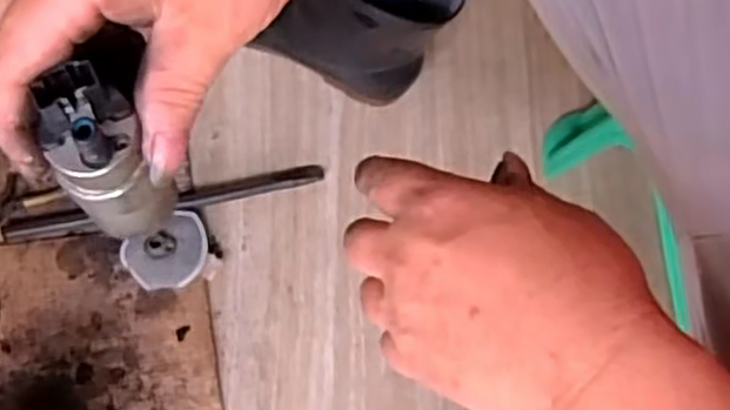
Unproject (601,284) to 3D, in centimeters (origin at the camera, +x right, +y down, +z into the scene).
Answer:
(7.3, 2.6, 29.0)

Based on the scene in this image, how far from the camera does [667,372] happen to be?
0.270 m

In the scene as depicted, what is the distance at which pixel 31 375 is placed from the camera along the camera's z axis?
25.69 inches

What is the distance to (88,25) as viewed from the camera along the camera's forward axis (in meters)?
0.246

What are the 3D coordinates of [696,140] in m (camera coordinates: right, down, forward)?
(0.134, -0.027, 0.382)

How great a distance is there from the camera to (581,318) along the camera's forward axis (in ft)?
0.931

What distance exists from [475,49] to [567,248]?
543 mm

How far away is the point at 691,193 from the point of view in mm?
389

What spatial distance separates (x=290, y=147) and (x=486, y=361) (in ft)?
1.558

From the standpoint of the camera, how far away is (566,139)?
2.539ft

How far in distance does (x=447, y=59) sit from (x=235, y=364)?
338 millimetres

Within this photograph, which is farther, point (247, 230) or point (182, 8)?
point (247, 230)

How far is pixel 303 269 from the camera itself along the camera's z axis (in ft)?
2.383

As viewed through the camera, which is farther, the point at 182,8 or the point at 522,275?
the point at 522,275

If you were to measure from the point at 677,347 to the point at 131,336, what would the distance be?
48.9cm

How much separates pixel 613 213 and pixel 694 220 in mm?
392

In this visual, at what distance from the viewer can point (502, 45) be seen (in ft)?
2.731

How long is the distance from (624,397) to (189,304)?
0.468 meters

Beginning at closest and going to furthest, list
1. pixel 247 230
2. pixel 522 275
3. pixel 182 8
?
1. pixel 182 8
2. pixel 522 275
3. pixel 247 230

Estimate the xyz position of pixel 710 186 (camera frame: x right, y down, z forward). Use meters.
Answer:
(0.138, -0.008, 0.380)

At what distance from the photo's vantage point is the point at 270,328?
70.3 cm

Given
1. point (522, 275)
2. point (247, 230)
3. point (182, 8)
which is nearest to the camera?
point (182, 8)
